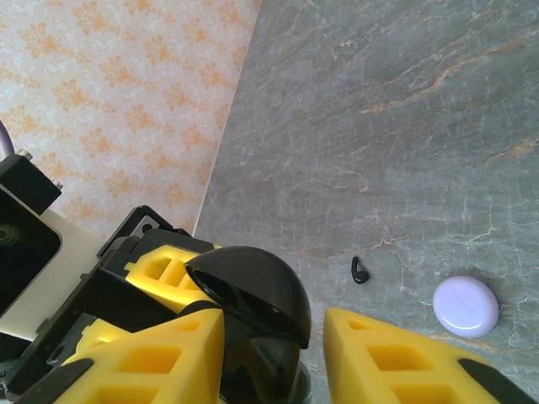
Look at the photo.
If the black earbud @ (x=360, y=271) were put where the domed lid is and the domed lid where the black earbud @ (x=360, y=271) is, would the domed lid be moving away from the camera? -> Yes.
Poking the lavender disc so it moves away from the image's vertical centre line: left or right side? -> Left.
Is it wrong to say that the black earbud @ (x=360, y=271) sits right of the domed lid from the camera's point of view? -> No.
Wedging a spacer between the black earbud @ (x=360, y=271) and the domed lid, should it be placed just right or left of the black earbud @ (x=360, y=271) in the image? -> Left.
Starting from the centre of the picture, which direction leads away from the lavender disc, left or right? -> Left.
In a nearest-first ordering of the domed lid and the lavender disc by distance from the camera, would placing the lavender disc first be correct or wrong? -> Wrong.
